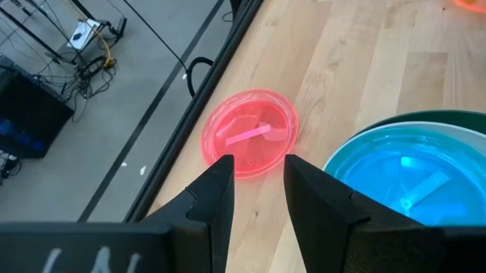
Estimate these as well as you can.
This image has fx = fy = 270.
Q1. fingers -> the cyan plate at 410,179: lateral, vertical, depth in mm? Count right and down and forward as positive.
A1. +175, +97, +152

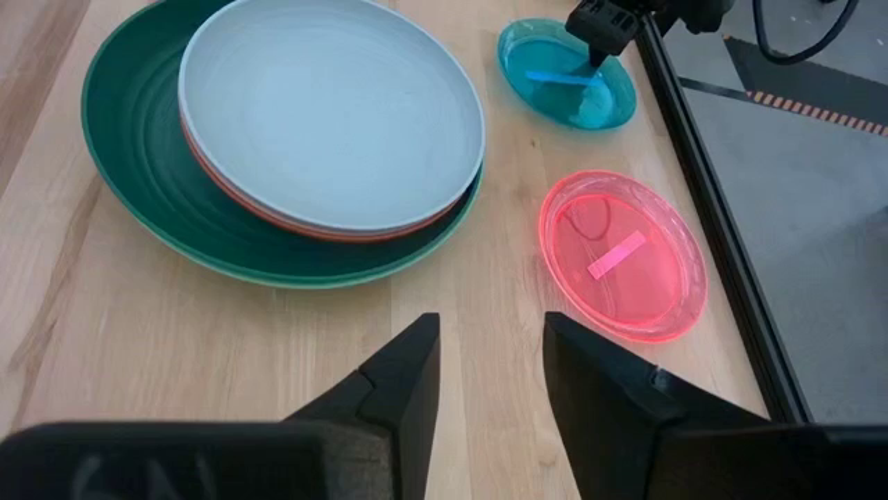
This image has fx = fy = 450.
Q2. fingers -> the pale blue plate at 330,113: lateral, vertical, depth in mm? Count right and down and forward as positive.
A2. -88, -39, +220

